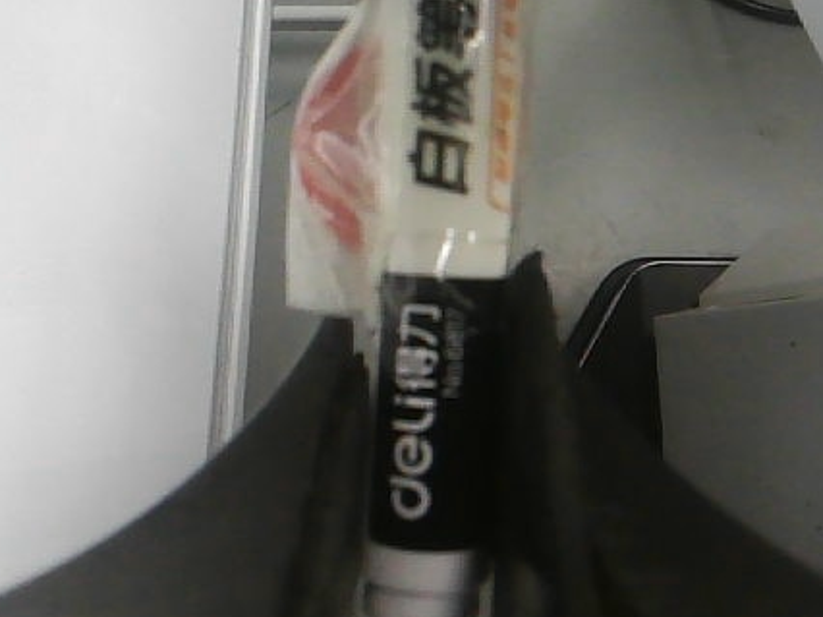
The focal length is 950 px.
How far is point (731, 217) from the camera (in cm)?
115.9
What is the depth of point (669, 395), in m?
0.856
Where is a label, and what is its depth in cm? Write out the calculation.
Pixel: (439, 323)
Edges: (427, 550), (443, 282)
Span in pixels = sqrt((443 - 427)**2 + (550 - 282)**2) = 268 px
Actual span ~ 2.8 cm
Distance = focal length * actual span / span in pixels = 950 * 2.8 / 268 = 9.9 cm
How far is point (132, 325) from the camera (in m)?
0.369
